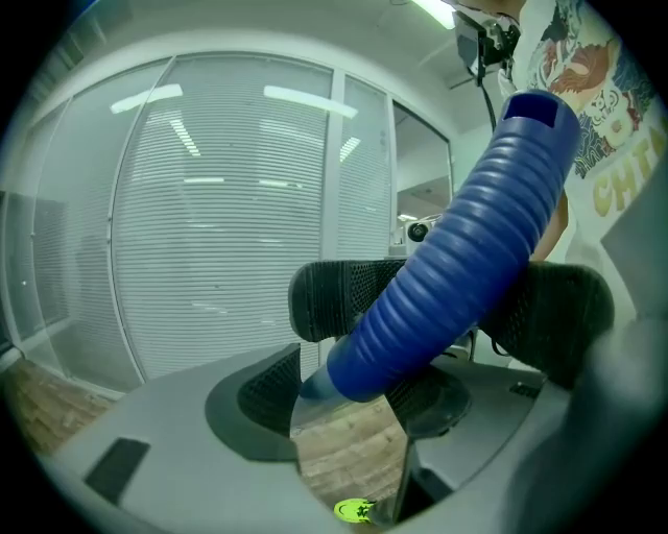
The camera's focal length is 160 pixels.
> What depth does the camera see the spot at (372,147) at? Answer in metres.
About 0.941 metres.
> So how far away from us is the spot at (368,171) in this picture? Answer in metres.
About 0.954 metres.
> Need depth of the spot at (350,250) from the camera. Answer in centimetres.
About 96.3 centimetres.
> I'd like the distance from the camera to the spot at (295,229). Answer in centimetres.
About 81.5 centimetres.
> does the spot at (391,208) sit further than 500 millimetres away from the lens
Yes.
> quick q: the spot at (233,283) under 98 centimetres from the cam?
Yes.
